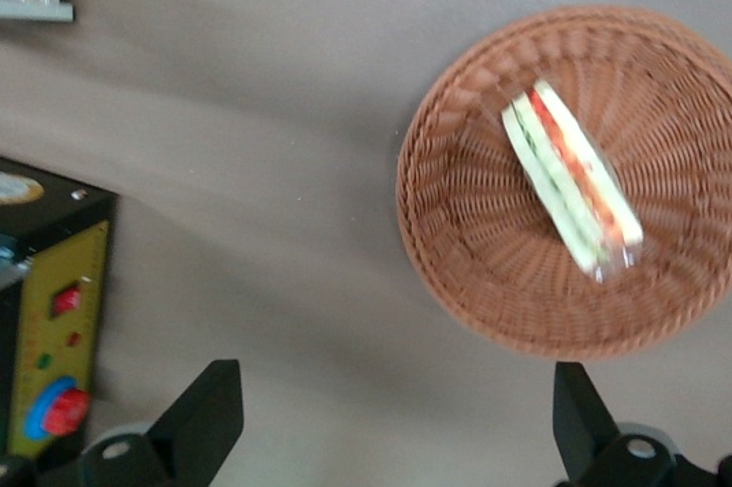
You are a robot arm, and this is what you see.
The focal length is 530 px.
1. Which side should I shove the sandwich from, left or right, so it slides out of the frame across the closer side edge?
left
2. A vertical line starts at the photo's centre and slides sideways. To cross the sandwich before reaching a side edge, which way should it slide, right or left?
right
